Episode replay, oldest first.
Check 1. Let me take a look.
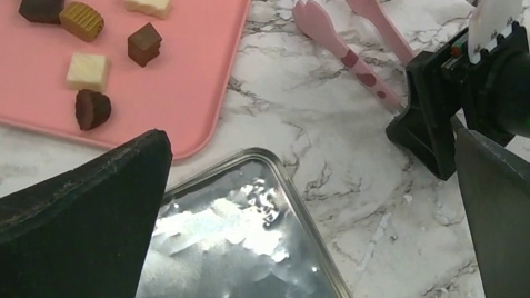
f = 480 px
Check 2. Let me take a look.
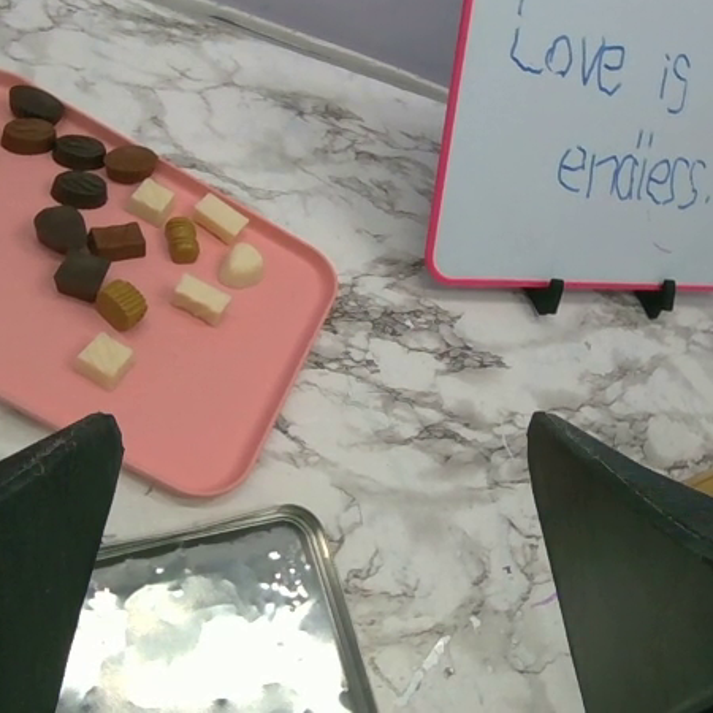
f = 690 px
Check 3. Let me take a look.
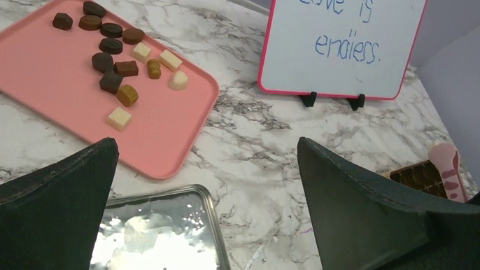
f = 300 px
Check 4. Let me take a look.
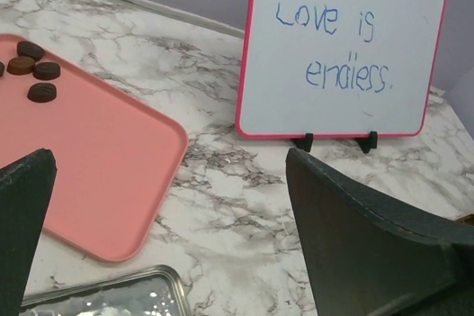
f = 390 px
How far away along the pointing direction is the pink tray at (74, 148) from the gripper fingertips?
roughly 18.6 centimetres
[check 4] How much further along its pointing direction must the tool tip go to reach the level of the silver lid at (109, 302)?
roughly 1.8 centimetres
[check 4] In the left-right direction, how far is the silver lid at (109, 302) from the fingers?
7.0 centimetres to the left
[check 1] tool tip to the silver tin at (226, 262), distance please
roughly 23.2 centimetres
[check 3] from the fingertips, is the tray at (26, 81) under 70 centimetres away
yes
